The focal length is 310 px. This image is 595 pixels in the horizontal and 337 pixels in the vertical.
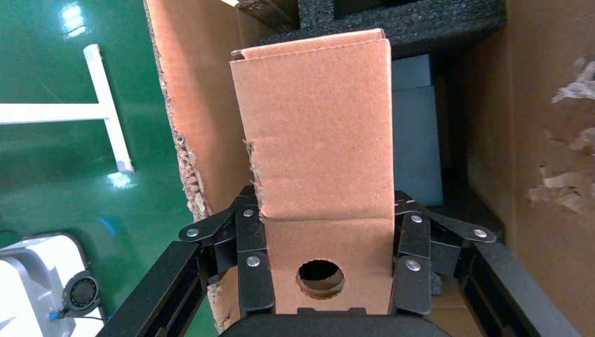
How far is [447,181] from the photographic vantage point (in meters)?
0.496

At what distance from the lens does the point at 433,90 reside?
400 millimetres

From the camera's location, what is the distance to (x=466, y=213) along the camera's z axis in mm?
394

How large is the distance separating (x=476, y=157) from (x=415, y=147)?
0.267ft

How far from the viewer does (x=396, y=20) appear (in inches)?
12.25

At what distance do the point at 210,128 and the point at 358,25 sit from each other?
190 millimetres

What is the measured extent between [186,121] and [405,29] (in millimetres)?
235

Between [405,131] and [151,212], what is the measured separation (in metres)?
0.473

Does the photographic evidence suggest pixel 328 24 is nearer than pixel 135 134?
Yes

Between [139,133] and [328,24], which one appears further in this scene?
[139,133]

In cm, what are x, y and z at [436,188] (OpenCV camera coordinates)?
(19.6, 2.3, 43.0)

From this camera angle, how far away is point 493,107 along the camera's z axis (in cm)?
33.9

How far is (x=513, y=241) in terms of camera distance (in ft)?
1.080

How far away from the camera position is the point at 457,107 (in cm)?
44.7

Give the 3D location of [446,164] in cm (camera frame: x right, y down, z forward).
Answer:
(25.1, -1.3, 51.4)

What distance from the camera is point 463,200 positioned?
0.429 metres
